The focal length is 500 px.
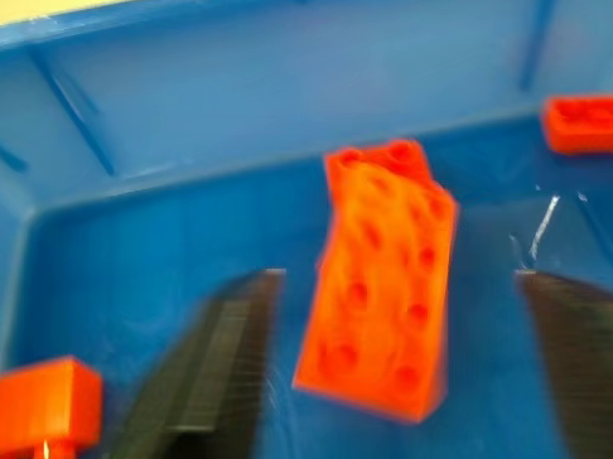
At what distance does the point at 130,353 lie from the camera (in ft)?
0.51

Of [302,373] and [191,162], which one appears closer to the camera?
[302,373]

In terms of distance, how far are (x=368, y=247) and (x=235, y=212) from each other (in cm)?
6.1

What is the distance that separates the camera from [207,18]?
0.482ft

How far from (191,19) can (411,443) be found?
13.2 centimetres

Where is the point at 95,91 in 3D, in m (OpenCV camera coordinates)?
(-0.066, -0.043, 0.159)

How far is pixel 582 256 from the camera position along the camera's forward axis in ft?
0.52

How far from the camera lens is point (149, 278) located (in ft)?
0.56

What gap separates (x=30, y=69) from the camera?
15.0cm

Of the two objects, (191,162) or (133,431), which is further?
(191,162)

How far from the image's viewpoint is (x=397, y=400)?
120 mm

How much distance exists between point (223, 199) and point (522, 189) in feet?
0.35

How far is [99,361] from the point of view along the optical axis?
0.16m

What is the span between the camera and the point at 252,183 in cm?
18.7

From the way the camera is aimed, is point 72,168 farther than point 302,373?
Yes

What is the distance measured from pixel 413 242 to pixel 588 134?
8.2 centimetres

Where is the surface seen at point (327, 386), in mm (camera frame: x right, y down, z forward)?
(5, 39, 121)

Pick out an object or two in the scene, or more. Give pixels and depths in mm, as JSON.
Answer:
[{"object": "orange brick", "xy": [384, 290], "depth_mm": 132}]
